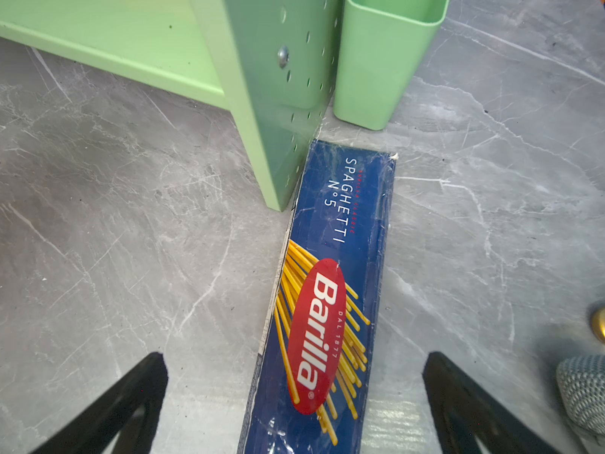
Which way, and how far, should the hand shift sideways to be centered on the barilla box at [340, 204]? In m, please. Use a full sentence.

Centering the tool tip on the barilla box at [340, 204] calls for a sideways translation of 0.033 m right.

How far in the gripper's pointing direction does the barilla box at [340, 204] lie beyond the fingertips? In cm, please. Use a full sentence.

Only counting the approach direction, the barilla box at [340, 204] is forward of the fingertip plane by 11.0 cm.

